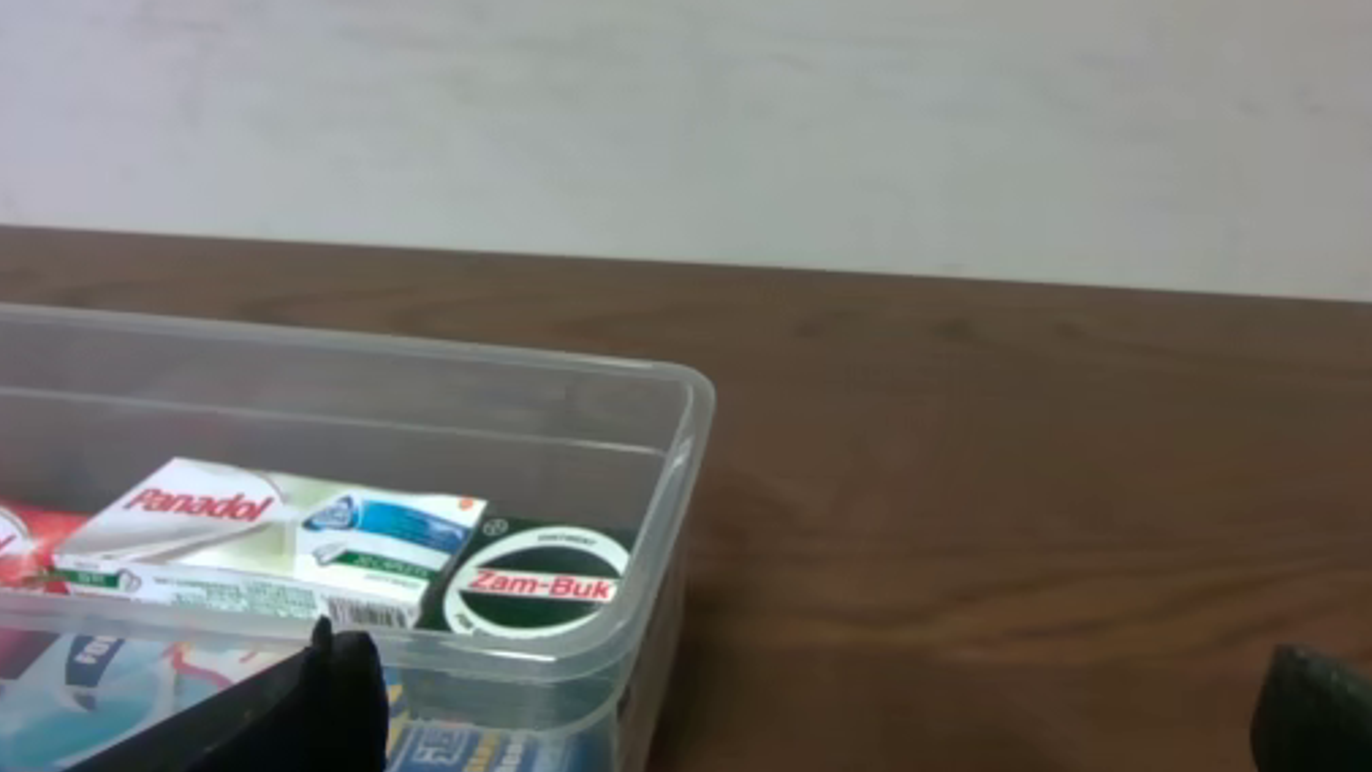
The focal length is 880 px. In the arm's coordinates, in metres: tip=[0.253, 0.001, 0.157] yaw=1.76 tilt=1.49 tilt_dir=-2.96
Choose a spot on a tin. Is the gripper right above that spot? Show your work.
Tin: at (547, 591)
Spot straight below the gripper: below the image
Gap right in the image ≈ -0.081 m
Gap up in the image ≈ 0.139 m
Image right, in the arm's axes = (cos(yaw), sin(yaw)) = (cos(1.76), sin(1.76)) = (-0.188, 0.982)
Image up, in the arm's axes = (-sin(yaw), cos(yaw)) = (-0.982, -0.188)
Move = gap right × image right + gap up × image up = -0.081 × (-0.188, 0.982) + 0.139 × (-0.982, -0.188) = (-0.121, -0.106) m
Goal = tip + move = (0.253, 0.001) + (-0.121, -0.106) = (0.132, -0.105) m
Length of the move = √((-0.121)² + (-0.106)²) = 0.161 m
Lined up (within 0.02 m)? 0.161 ≥ 0.02, so no
